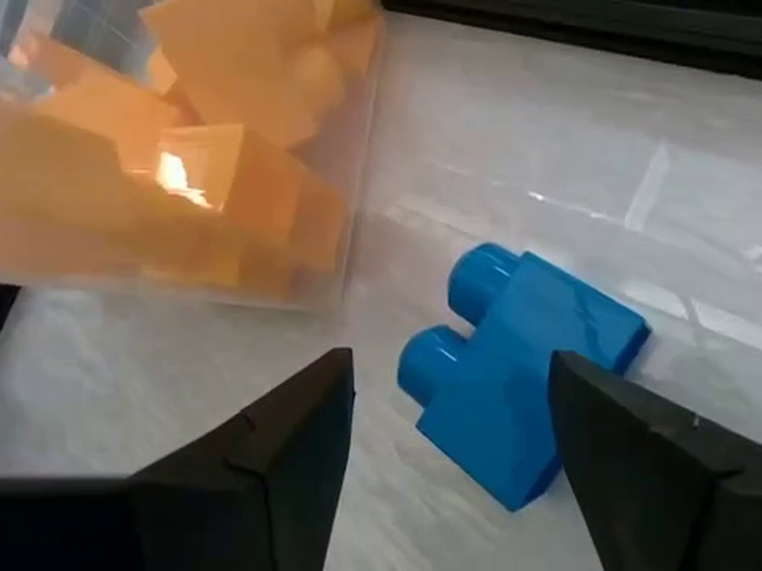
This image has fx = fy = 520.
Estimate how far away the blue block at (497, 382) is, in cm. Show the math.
Physical span ≈ 6.4 cm
Edge pixels: (448, 456), (569, 275)
Apparent span = sqrt((569 - 448)^2 + (456 - 275)^2) = 218 px
Distance from the camera = focal length * physical span / apparent span = 520 * 6.4 / 218 = 15.3 cm
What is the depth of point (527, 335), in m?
0.148
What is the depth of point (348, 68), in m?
0.225
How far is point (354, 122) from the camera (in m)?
0.228
